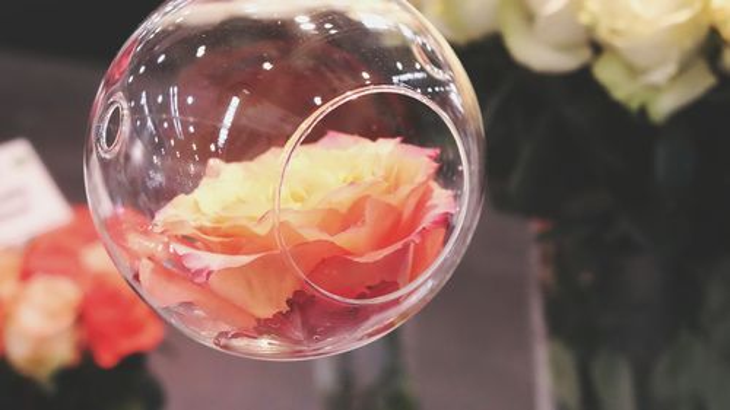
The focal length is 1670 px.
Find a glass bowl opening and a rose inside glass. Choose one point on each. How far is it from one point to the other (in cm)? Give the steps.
Glass bowl opening: pixel (371, 194), depth: about 46.4 cm
Rose inside glass: pixel (316, 228), depth: about 45.8 cm
Difference in the image plane: about 1.8 cm
Depth difference = 46.4 - 45.8 = 0.6 cm
Distance = sqrt(difference in the image plane^2 + depth difference^2) = sqrt(1.8^2 + 0.6^2) = 1.9 cm
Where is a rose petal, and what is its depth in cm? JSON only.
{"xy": [270, 279], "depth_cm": 45.9}
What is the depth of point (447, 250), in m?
0.483
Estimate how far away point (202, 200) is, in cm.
46.8
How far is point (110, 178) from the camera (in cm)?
48.2
